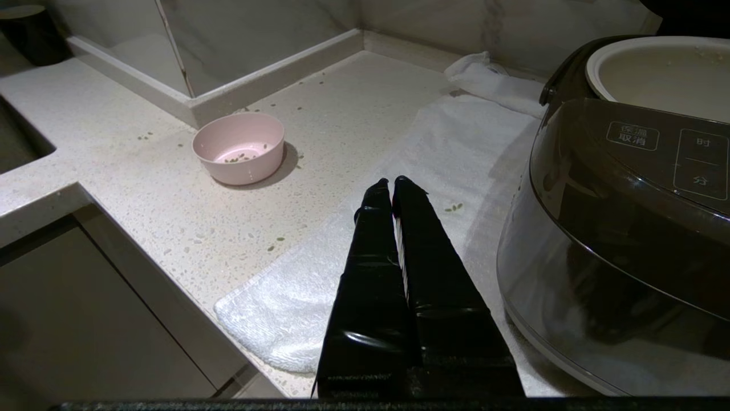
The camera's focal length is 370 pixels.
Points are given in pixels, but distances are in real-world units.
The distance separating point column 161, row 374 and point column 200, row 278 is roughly 22.9 inches.
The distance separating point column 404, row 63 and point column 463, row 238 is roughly 18.6 inches.
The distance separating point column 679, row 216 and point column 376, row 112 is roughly 19.3 inches.
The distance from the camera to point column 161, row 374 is 31.4 inches.
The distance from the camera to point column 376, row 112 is 23.7 inches.
